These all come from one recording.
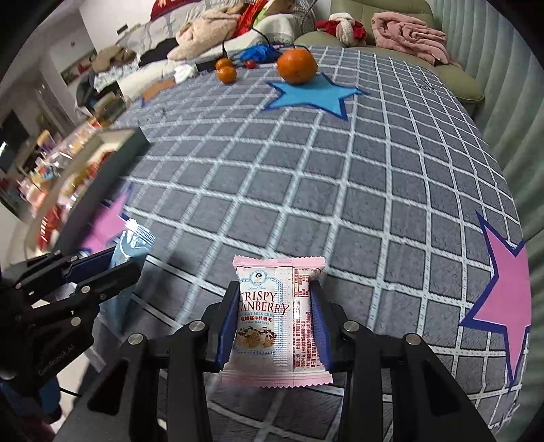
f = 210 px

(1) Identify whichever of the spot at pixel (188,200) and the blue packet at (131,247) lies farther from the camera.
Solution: the spot at pixel (188,200)
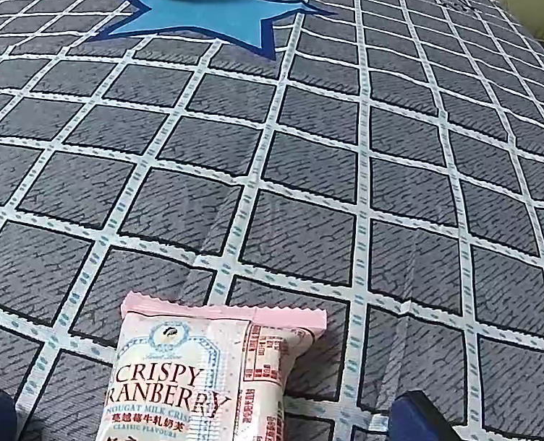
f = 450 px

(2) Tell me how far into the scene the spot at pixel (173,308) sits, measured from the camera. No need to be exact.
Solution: 0.12 m
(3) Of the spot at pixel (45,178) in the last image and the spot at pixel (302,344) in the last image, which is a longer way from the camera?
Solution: the spot at pixel (45,178) in the last image
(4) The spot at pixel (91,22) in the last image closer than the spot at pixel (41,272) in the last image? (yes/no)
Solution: no
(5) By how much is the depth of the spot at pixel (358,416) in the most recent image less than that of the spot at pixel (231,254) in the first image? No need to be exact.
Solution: 0.05 m
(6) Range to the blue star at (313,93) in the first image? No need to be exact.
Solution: 0.26 m
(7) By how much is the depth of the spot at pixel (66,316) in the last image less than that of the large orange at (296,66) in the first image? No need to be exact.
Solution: 0.12 m
